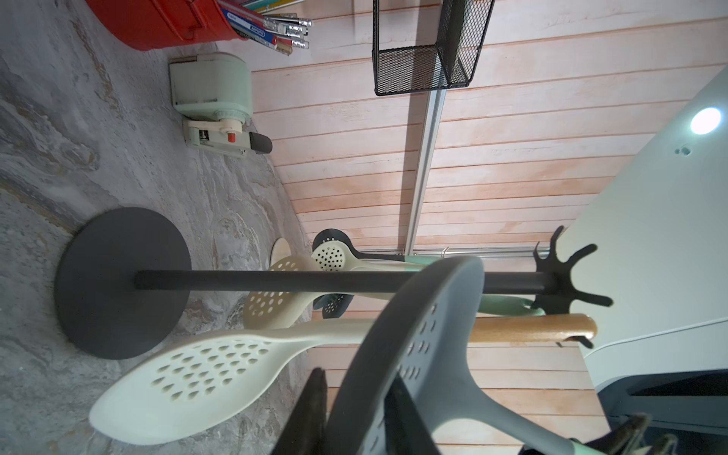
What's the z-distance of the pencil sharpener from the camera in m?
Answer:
0.294
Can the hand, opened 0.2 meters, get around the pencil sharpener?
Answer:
yes
